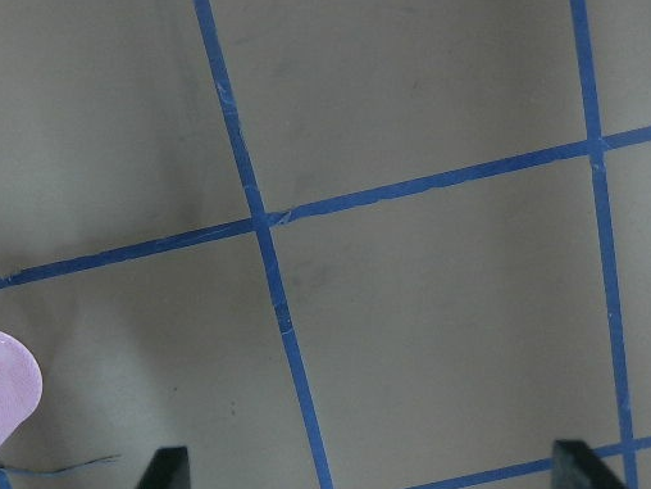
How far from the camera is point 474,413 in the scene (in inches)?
18.11

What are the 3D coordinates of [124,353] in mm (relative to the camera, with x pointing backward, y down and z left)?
(-442, 81, 149)

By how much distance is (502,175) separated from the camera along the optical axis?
0.415m

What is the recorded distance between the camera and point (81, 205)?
16.31 inches

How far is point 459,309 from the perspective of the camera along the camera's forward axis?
0.439 metres

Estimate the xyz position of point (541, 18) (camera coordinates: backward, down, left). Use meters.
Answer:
(-0.391, -0.148, -0.142)

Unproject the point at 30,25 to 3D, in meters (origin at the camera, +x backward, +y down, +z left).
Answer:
(-0.385, -0.142, 0.192)

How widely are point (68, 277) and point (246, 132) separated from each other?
0.544ft

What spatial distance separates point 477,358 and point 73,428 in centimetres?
31.2

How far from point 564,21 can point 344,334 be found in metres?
0.262

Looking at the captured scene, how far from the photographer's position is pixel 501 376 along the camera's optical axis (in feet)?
1.486

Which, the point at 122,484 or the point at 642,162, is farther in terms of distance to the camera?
the point at 122,484

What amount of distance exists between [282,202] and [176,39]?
0.127 m

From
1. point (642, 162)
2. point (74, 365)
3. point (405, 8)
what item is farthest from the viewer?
point (74, 365)

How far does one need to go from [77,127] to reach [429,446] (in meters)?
0.349

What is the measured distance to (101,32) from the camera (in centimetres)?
38.7

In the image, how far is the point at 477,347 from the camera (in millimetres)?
446

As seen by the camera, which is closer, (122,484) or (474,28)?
(474,28)

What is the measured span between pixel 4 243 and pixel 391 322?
0.282 metres

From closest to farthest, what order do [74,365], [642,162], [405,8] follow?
1. [405,8]
2. [642,162]
3. [74,365]

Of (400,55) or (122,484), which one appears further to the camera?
(122,484)

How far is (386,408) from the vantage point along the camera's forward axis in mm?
457

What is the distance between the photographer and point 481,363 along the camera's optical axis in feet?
1.476
